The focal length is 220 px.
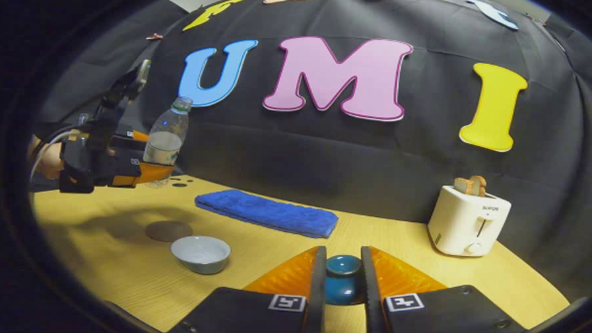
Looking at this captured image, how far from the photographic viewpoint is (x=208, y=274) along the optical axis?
248 millimetres

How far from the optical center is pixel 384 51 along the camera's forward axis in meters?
0.479

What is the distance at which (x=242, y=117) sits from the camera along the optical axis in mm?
659

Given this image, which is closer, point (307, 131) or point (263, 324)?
point (263, 324)

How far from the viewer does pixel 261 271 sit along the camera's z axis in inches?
10.98

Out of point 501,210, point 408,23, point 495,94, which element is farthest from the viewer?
point 408,23

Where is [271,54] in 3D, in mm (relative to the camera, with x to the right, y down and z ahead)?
(-102, -416, 606)

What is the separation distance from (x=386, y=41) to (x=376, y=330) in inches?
27.00

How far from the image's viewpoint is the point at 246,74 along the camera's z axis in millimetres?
639

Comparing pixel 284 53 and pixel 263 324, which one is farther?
pixel 284 53

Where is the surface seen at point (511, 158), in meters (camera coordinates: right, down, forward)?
(0.600, -0.033, 0.356)

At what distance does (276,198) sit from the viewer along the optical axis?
0.678 metres

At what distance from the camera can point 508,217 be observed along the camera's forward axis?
37.0 cm

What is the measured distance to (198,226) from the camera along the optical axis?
40.9 centimetres

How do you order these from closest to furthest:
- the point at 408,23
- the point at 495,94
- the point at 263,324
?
the point at 263,324
the point at 495,94
the point at 408,23

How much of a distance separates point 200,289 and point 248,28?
2.857 ft

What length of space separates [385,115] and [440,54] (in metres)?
0.290

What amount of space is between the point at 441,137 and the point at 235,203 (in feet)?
1.932

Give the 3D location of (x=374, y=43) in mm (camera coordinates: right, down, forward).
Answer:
(206, -419, 489)

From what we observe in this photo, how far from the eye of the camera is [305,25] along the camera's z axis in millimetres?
573

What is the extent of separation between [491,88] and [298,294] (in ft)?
2.225

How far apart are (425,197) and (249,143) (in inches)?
22.32

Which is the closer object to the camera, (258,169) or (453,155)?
(453,155)
